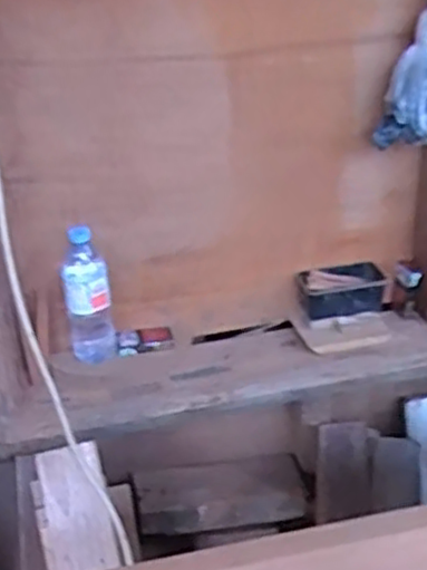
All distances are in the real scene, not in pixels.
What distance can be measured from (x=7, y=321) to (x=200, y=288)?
1.102ft

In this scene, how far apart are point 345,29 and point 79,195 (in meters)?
0.461

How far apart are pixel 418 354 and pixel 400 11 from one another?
54.4 cm

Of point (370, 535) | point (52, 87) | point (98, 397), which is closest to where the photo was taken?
point (370, 535)

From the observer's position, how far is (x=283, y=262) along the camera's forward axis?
131.1 cm

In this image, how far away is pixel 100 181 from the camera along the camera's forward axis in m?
1.162

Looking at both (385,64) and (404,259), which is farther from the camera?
(404,259)

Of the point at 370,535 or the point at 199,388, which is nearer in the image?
the point at 370,535

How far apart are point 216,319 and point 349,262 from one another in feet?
0.814

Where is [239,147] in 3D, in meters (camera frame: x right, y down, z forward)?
(0.039, -0.214, 1.206)

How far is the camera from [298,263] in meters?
1.321

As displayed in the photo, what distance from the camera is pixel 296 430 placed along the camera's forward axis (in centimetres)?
135.9

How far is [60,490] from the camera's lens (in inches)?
44.38

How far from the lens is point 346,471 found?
1.269 m

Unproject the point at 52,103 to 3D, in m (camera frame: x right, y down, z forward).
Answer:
(-0.227, -0.256, 1.080)

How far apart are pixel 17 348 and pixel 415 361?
0.663 meters

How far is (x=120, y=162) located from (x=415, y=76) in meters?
0.441

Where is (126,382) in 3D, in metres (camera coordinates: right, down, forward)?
(-0.143, 0.160, 1.250)

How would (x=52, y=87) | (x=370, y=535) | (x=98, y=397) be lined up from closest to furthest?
(x=370, y=535), (x=52, y=87), (x=98, y=397)

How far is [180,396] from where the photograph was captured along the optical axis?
124.0 centimetres

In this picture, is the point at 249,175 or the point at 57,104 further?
the point at 249,175

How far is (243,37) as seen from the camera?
110.7 cm

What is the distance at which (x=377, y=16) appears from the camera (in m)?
1.130
